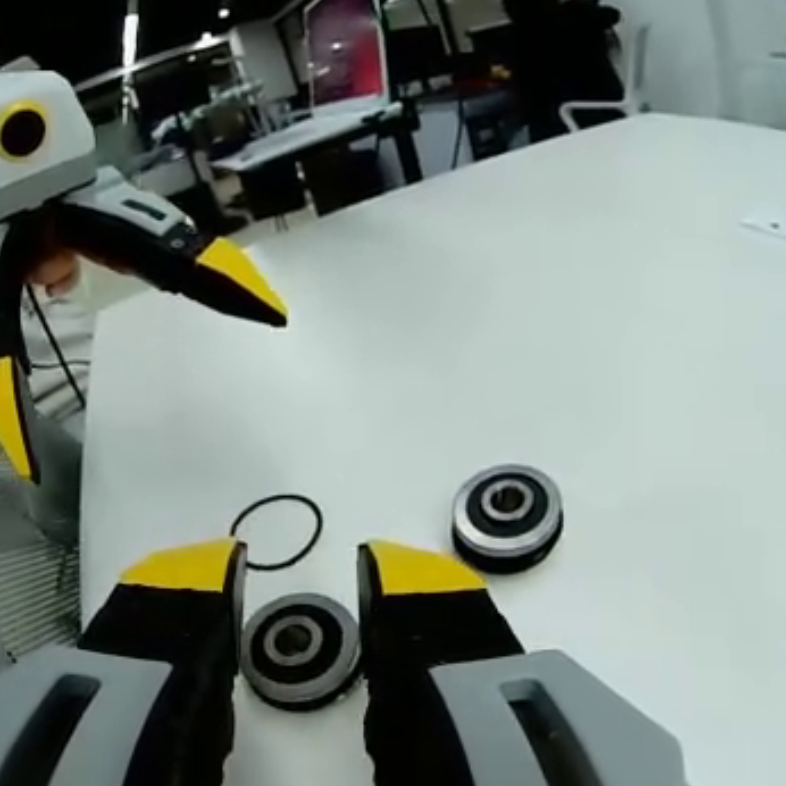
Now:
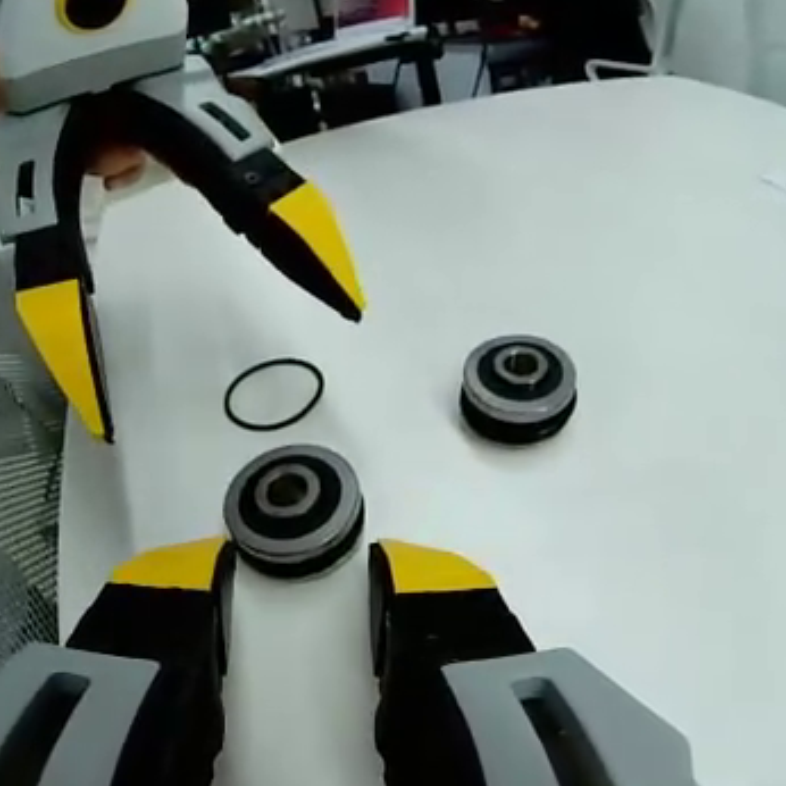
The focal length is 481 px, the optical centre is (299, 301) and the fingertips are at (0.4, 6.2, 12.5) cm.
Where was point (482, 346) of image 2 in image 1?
[471, 480]
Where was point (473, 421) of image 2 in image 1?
[465, 554]
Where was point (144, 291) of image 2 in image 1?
[141, 412]
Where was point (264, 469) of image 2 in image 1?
[271, 618]
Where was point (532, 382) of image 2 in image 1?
[520, 517]
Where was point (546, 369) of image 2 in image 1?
[532, 501]
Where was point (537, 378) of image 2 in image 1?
[524, 512]
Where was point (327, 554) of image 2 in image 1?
[330, 693]
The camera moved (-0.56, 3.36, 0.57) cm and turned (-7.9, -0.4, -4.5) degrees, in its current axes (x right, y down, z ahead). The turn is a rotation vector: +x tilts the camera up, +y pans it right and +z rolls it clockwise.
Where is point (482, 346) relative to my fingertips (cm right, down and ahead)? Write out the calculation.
Same point in image 1: (471, 480)
Lens distortion: too large to triangulate
Depth ≈ 17.2 cm
Right of the camera ≈ 6.9 cm
Down from the camera ≈ 1.7 cm
From the fingertips = (right, down, depth) - fingertips = (6.9, 1.7, 17.2) - (0.4, 6.2, 12.5) = (6.5, -4.5, 4.7) cm
Between the fingers? no
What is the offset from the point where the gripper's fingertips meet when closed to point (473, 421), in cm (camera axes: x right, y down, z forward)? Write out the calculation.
Same point in image 1: (465, 554)
Lens distortion: too large to triangulate
Depth ≈ 15.7 cm
Right of the camera ≈ 6.1 cm
Down from the camera ≈ 4.2 cm
From the fingertips = (right, down, depth) - fingertips = (6.1, 4.2, 15.7) - (0.4, 6.2, 12.5) = (5.7, -2.0, 3.2) cm
Between the fingers? no
